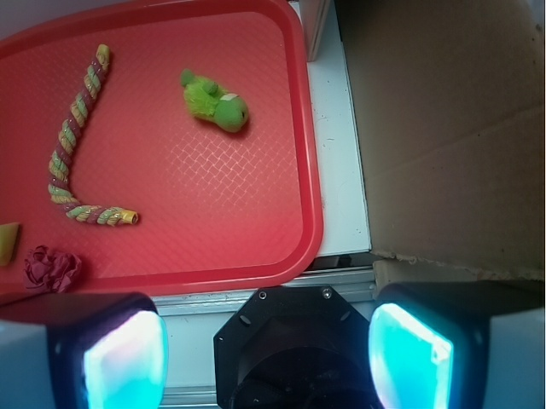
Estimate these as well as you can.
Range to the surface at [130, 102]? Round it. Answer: Approx. 32 centimetres.
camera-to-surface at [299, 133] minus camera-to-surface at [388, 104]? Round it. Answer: Approx. 8 centimetres.
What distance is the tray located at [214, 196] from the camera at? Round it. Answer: Approx. 31 centimetres.
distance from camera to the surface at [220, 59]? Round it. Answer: Approx. 32 centimetres.
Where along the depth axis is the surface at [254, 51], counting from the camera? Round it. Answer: Approx. 32 centimetres.
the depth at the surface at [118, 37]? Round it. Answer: Approx. 32 centimetres.
